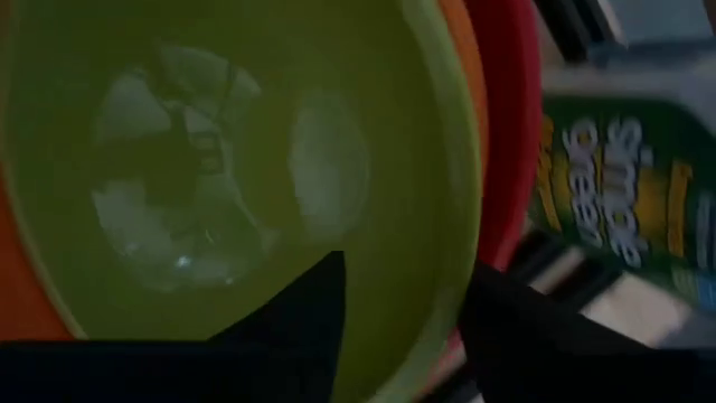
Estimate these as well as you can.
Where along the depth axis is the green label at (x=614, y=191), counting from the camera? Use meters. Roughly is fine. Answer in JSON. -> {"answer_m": 0.15}
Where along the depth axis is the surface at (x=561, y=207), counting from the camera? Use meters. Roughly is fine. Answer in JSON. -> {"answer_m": 0.19}
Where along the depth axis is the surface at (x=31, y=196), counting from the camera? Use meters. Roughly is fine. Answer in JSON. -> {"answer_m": 0.13}
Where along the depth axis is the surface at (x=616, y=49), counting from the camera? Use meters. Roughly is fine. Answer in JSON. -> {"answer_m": 0.20}
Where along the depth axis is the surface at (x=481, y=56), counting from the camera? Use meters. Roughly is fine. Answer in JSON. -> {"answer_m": 0.11}
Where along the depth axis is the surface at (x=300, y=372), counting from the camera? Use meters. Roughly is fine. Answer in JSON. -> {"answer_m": 0.06}
